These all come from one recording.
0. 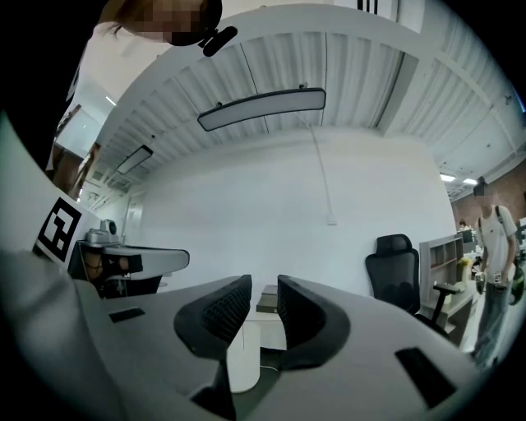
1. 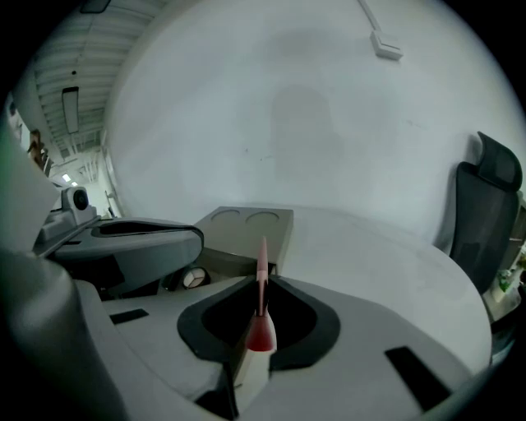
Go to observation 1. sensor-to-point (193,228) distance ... 3.7 in
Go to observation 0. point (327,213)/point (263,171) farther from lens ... point (263,171)
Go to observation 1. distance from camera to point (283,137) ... 14.7 in
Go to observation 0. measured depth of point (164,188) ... 68.4 in
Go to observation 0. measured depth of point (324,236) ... 40.8 in
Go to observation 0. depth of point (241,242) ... 46.6 in
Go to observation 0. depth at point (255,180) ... 53.9 in
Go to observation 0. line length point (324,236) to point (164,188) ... 93.7 in
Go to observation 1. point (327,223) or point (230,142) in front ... point (327,223)
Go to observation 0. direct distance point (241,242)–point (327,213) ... 34.4 in
